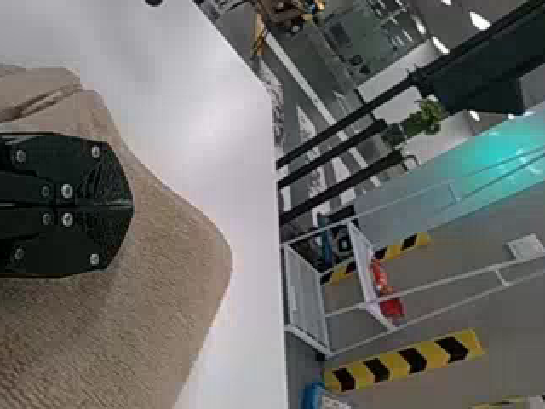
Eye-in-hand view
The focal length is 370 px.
Prompt: Depth comparison between point <389, 246> and point <535, 210>: which is farther?
Response: Point <389, 246>

Prompt: what is distance of point <414, 140> to the camera
Response: 11.00 m

Prompt: I'd like the distance from the camera to point <312, 287>.
Response: 2.26 m

Prompt: Estimate how far point <389, 246> lies from point <414, 140> in the physical scene.
Response: 9.62 m

Prompt: What's farther from the viewpoint: point <339, 348> or point <80, 171>?
Response: Point <339, 348>

Prompt: Quick check: how far is point <358, 239> from point <312, 287>?
Response: 0.43 m

Prompt: Tell me how far into the scene point <358, 239> sits, measured from the camera.
Response: 2.09 m

